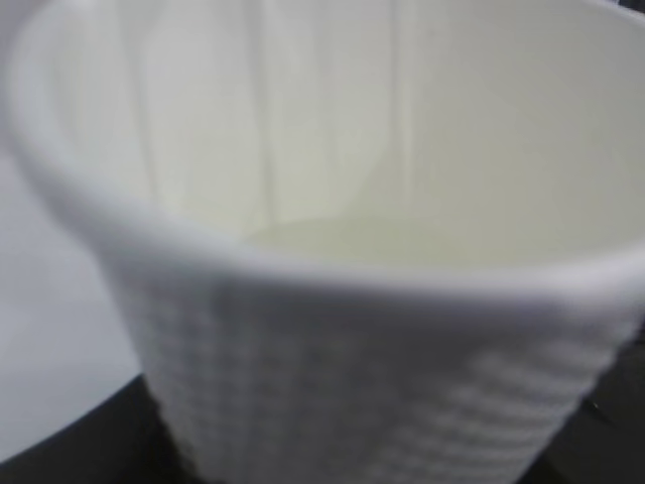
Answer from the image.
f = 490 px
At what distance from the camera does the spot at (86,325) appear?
about 43.8 centimeters
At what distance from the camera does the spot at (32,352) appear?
about 41.1 centimeters
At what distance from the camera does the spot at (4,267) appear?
about 50.3 centimeters
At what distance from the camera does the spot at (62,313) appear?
about 45.1 centimeters
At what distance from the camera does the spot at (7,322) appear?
about 44.0 centimeters
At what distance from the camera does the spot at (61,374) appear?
about 39.2 centimeters
